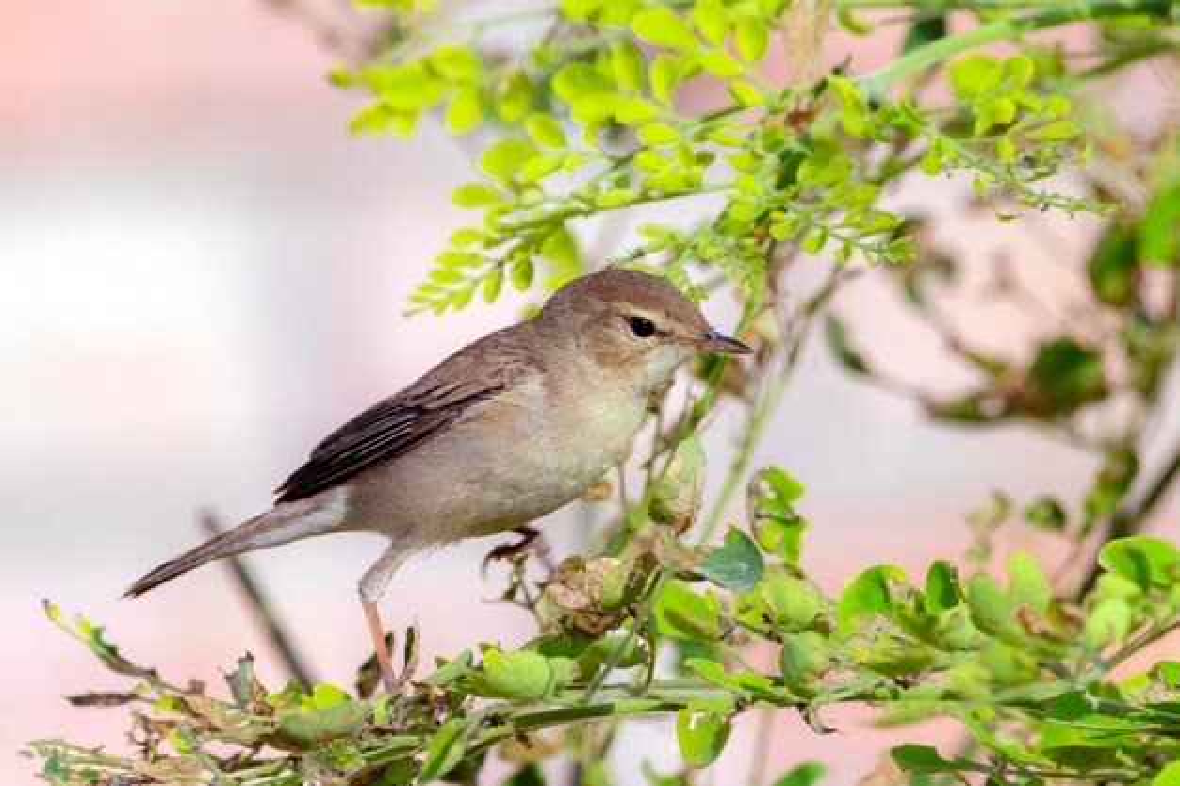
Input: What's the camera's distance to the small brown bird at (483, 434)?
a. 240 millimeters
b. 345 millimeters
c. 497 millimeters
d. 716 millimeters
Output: c.
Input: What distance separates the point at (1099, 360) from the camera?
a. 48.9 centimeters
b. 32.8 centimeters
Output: a.
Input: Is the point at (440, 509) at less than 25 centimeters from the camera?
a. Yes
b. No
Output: b.
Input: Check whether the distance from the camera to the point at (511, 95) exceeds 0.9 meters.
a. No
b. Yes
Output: a.
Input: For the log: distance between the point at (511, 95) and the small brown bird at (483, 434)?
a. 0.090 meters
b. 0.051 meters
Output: a.
